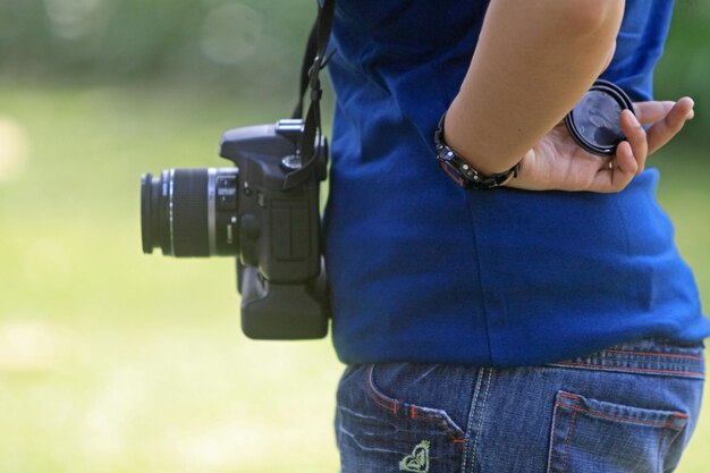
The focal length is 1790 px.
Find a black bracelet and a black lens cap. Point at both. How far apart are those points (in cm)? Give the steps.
Black bracelet: at (464, 168), depth ~ 123.8 cm
Black lens cap: at (599, 118), depth ~ 127.4 cm
Offset in the image plane ~ 10.5 cm
Depth offset = 127.4 - 123.8 = 3.6 cm
Total distance = sqrt(offset in the image plane**2 + depth offset**2) = sqrt(10.5**2 + 3.6**2) = 11.1 cm
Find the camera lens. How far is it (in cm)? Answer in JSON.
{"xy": [191, 212], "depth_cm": 142.3}
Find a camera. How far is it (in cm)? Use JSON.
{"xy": [252, 226], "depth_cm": 139.7}
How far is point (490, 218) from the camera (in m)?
1.260
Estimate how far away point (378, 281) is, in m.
1.305
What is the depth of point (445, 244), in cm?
126.8
